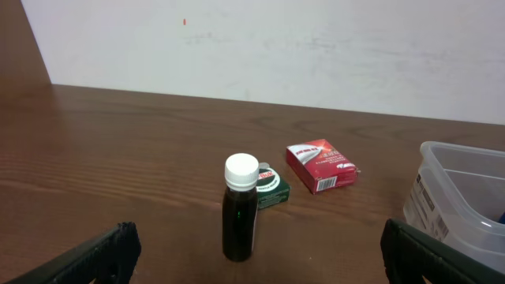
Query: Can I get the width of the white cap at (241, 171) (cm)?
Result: 2.8 centimetres
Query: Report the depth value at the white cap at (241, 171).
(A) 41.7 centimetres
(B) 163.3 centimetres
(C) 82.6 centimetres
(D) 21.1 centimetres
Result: D
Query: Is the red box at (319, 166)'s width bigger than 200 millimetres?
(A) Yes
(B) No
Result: B
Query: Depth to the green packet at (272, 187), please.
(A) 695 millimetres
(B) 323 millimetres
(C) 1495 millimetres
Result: B
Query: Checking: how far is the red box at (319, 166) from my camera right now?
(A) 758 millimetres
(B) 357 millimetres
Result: B
